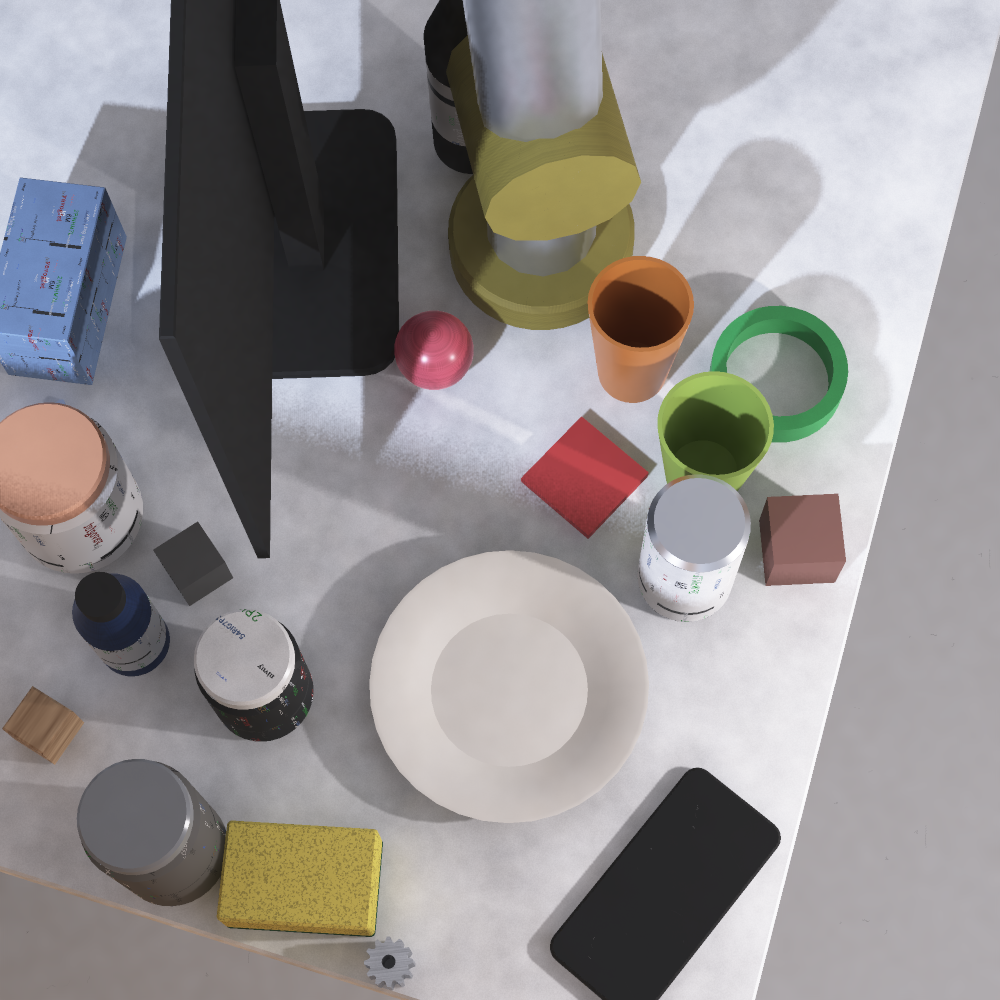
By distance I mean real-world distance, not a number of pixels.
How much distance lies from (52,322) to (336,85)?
0.31 metres

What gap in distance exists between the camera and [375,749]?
1247 mm

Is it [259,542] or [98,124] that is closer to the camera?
[259,542]

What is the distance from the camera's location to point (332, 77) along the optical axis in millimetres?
1427

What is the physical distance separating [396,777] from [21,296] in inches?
16.67

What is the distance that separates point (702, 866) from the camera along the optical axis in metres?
1.21

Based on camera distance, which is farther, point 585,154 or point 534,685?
point 534,685

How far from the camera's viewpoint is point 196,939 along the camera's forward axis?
6.861 feet

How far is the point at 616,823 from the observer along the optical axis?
1.23 meters

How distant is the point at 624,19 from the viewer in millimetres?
1441

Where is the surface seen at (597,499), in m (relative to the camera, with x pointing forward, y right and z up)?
(1.297, 0.069, 0.000)

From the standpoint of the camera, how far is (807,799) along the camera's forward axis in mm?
2134

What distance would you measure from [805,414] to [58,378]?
538mm

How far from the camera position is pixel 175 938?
209.2 cm

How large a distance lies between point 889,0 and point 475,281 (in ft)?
1.36

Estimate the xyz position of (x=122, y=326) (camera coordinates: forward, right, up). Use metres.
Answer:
(1.358, -0.278, 0.128)

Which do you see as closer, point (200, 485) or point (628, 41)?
point (200, 485)

